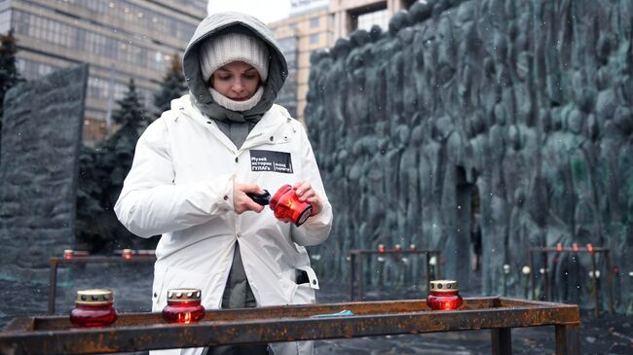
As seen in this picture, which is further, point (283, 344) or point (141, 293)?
point (141, 293)

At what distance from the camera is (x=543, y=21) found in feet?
35.6

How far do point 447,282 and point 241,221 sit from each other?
0.64 m

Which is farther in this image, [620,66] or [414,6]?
[414,6]

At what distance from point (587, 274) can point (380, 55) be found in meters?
7.95

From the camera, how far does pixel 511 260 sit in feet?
37.1

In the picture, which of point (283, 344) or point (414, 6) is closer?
point (283, 344)

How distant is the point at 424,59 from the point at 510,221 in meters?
4.55

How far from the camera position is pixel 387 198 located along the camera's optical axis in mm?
15156

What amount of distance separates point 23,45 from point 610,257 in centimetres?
1582

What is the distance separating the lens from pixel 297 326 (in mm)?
1314

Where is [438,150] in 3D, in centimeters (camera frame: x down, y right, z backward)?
(-59, 267, -1367)

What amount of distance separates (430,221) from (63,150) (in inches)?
313

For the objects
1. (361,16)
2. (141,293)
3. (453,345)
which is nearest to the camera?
(453,345)

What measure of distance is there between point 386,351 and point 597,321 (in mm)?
3856

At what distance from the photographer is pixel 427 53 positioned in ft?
46.0

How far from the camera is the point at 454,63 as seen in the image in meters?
13.2

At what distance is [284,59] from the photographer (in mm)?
2088

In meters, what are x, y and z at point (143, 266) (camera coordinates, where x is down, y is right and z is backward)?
(2.77, -5.35, -19.39)

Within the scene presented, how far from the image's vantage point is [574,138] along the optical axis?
10.2 meters

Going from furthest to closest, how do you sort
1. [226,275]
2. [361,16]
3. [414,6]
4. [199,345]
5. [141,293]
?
[361,16], [414,6], [141,293], [226,275], [199,345]

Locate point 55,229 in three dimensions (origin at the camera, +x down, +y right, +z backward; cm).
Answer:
(105, -530, -1271)

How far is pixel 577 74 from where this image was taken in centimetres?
1027
